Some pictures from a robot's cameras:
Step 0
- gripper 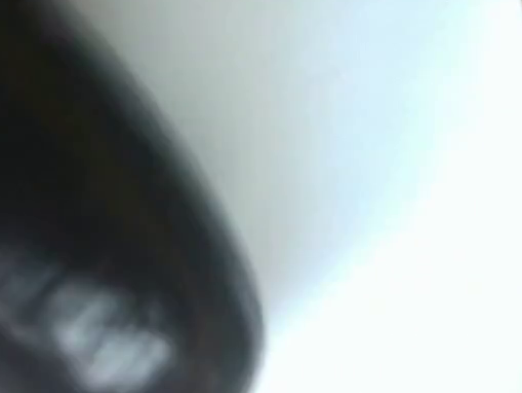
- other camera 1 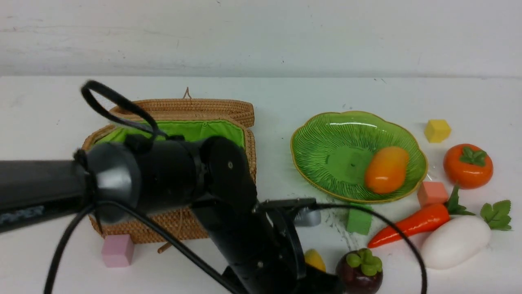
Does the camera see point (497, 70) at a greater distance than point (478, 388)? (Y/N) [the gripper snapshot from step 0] N
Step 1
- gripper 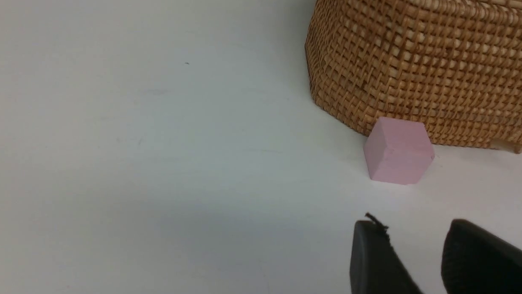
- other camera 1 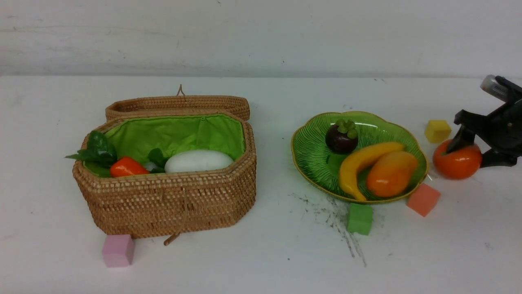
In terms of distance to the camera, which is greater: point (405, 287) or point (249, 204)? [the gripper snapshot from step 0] point (405, 287)
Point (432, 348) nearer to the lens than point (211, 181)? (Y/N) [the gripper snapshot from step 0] N
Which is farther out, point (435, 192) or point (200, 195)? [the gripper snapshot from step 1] point (435, 192)
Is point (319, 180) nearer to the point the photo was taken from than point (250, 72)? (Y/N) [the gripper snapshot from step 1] Y
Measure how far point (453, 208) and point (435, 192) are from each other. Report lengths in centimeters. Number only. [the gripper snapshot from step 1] 1.7
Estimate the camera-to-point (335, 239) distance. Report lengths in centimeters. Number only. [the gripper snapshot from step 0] 17.1
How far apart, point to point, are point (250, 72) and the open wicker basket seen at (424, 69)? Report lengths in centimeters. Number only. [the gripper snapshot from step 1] 15.1
